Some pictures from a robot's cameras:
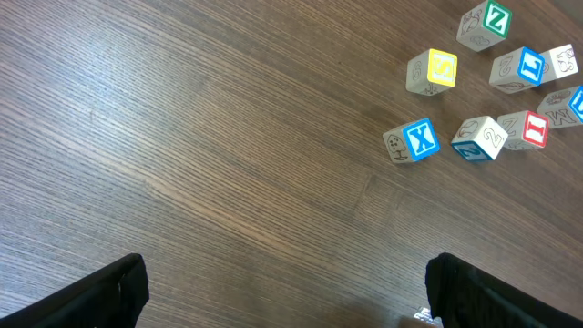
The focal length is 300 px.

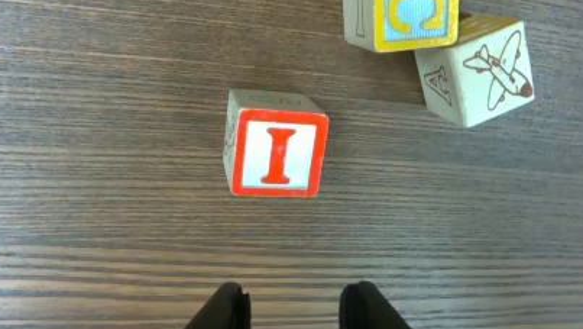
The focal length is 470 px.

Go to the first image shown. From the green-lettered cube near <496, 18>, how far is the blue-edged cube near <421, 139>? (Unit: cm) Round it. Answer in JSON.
{"estimate_cm": 15}
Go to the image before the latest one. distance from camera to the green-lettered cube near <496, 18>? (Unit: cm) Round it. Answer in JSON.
{"estimate_cm": 28}
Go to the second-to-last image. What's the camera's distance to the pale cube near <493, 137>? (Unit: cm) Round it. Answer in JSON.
{"estimate_cm": 27}
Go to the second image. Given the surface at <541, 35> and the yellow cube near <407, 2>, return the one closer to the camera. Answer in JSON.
{"estimate": "yellow cube near <407, 2>"}
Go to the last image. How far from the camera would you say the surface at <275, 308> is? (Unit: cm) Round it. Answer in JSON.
{"estimate_cm": 21}
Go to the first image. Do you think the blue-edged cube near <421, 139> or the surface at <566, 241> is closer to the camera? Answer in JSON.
{"estimate": "blue-edged cube near <421, 139>"}
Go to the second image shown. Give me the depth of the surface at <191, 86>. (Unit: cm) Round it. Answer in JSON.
{"estimate_cm": 17}
